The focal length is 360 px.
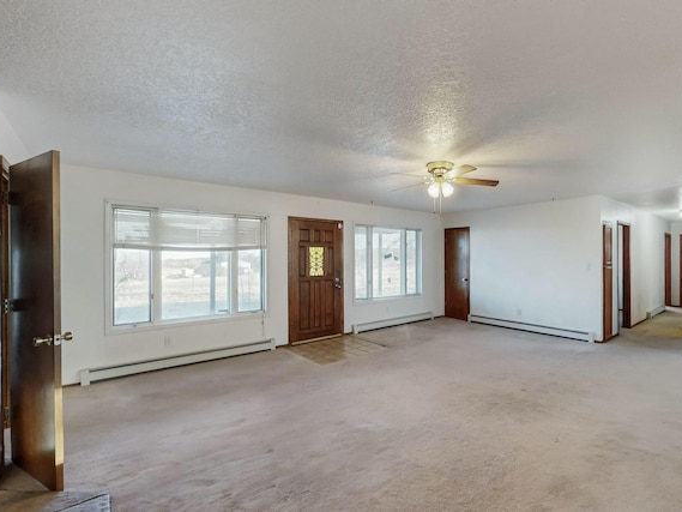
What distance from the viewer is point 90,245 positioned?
13.2 ft

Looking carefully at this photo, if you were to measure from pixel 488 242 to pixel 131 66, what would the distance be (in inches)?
262

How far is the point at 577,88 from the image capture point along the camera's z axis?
6.78 ft

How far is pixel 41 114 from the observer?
8.37 feet

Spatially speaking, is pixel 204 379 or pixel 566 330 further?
pixel 566 330

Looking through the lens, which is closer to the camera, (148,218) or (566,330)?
(148,218)

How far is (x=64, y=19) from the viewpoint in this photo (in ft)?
4.99

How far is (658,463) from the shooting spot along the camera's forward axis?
234 centimetres

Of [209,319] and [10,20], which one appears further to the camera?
[209,319]

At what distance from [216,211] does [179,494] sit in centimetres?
348

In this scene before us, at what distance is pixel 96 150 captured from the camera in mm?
3393

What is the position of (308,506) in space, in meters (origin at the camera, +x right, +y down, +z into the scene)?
(-0.18, 1.38, 2.00)

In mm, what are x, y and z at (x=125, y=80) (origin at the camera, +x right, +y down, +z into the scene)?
(-1212, -984, 2055)

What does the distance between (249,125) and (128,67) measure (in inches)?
36.5

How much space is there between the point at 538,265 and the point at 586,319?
1151 millimetres

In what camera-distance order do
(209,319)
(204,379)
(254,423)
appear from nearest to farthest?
(254,423) → (204,379) → (209,319)

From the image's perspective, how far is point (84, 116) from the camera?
260 cm

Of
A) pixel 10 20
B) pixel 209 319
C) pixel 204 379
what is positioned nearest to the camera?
pixel 10 20

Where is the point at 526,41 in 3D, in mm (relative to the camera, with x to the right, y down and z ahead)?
(849, -979, 1627)

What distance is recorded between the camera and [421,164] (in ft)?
12.3

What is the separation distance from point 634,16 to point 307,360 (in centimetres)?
444

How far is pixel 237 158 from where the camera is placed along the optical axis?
3.65 meters

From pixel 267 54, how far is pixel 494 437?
9.74 feet
